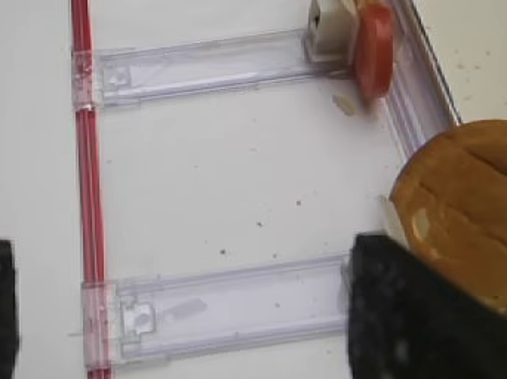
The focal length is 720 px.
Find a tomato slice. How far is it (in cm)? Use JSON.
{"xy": [372, 64], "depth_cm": 34.9}
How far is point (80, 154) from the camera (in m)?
0.382
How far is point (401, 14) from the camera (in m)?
0.411
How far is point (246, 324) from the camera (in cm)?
32.8
